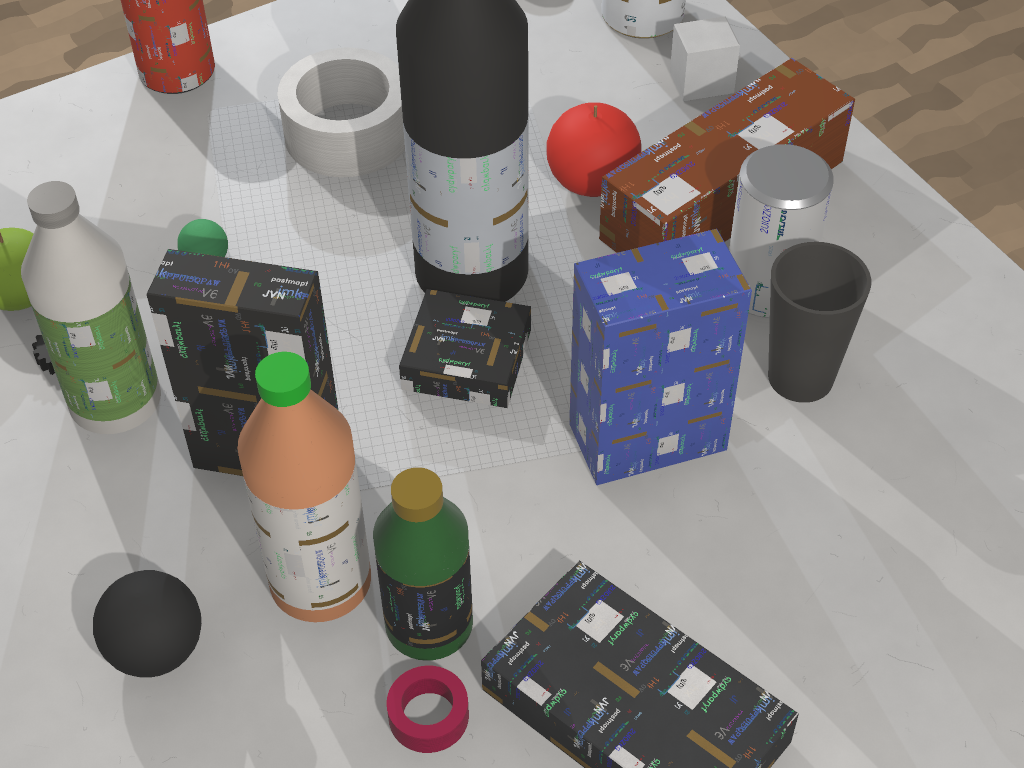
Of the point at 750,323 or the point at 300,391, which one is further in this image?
the point at 750,323

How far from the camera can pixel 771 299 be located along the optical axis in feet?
3.634

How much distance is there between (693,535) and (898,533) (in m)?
0.139

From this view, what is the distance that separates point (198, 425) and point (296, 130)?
31.3 cm

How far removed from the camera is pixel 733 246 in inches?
46.74

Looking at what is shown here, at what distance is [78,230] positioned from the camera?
103.1 cm

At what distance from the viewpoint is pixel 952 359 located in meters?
1.188

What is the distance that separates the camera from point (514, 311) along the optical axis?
3.883 feet

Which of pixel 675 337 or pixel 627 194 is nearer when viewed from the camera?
pixel 675 337

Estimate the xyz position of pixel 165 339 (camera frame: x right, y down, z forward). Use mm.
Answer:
(-220, -28, 1022)

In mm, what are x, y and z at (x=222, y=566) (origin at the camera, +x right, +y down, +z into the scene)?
(-194, 122, 1079)

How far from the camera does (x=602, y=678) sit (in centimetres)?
97.9

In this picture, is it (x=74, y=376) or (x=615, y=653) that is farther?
(x=74, y=376)

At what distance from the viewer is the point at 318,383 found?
3.430ft

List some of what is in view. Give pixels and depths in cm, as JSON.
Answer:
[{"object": "ball", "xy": [203, 238], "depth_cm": 122.4}]

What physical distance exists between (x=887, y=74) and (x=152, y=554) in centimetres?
182.6

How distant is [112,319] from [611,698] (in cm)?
41.2

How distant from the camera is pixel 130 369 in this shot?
111.4 cm
